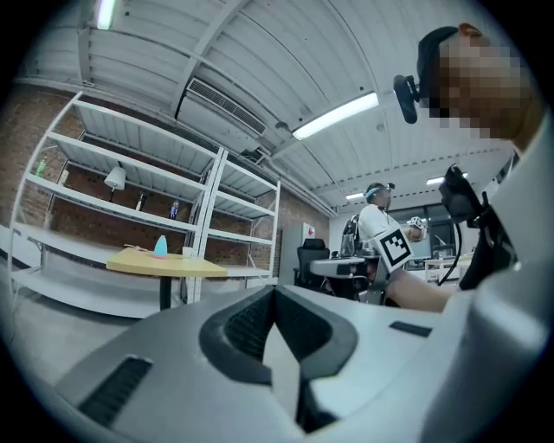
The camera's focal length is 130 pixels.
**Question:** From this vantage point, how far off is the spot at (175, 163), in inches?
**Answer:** 55.6 inches.

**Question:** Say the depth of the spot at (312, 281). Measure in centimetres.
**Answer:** 174.1 centimetres.

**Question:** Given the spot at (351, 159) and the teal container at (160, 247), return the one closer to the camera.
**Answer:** The teal container at (160, 247).

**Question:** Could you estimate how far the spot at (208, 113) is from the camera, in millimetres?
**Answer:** 1365 millimetres.

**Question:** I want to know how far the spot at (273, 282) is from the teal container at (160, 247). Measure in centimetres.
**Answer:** 225.9 centimetres.

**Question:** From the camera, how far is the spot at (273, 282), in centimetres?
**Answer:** 251.0 centimetres.

